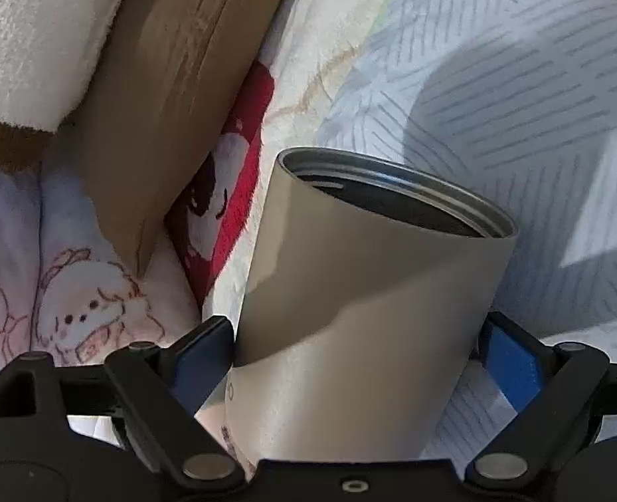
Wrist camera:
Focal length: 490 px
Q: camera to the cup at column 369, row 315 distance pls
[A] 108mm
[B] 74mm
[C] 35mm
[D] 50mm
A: A
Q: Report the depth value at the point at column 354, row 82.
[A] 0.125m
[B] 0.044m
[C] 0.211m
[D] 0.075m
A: C
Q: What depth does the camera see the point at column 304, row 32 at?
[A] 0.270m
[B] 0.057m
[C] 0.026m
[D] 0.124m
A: A
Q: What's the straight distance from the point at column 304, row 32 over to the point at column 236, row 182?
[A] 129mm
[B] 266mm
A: A
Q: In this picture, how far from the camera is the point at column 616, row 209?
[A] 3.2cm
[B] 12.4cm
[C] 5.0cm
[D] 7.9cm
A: B
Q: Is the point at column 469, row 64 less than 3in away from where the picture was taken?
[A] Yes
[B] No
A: B
